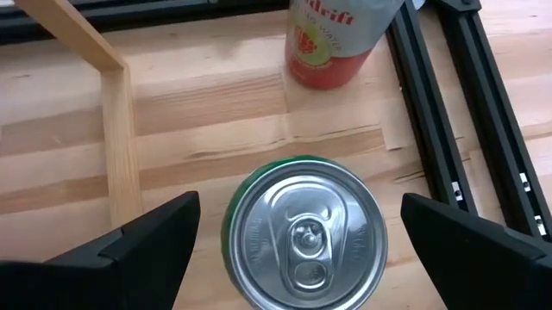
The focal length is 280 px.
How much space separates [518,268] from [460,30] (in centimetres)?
24.5

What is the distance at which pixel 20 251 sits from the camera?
0.202 meters

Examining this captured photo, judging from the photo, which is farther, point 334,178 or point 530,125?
point 530,125

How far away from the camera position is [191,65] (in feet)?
0.778

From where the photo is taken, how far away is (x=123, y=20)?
0.232 metres

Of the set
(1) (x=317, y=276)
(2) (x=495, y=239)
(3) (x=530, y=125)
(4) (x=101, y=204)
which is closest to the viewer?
(2) (x=495, y=239)

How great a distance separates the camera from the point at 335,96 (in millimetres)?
239

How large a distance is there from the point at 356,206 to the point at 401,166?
5.79 inches

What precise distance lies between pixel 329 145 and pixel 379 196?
5.8cm

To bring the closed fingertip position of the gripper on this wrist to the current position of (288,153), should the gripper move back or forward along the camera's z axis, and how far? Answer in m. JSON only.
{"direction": "forward", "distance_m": 0.117}

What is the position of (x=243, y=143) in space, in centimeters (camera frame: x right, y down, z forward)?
(-3.1, -0.9, 22.7)

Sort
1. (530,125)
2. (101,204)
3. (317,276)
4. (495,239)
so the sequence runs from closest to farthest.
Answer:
(495,239) < (317,276) < (101,204) < (530,125)

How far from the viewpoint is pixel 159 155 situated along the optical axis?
0.221 m

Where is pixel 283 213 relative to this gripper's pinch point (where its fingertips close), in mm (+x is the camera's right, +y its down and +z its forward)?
(-10, 2, -11)

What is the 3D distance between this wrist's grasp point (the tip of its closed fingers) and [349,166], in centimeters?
12.7

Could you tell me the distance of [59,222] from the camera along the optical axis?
20.8cm

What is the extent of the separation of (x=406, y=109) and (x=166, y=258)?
22.4 cm

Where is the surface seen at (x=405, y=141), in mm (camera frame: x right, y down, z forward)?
(104, -11, 234)

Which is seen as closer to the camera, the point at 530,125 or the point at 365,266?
the point at 365,266

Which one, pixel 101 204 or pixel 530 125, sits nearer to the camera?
pixel 101 204

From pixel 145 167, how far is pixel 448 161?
0.238 metres

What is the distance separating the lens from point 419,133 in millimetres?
231

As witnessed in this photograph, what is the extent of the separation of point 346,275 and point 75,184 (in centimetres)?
21.8

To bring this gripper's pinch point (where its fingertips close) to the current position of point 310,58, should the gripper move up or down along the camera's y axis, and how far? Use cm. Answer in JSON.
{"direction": "up", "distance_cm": 8.7}

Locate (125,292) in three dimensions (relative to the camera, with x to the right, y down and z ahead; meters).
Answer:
(-0.035, 0.031, 0.062)

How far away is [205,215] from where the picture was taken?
0.704 feet

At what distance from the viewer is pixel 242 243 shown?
96mm
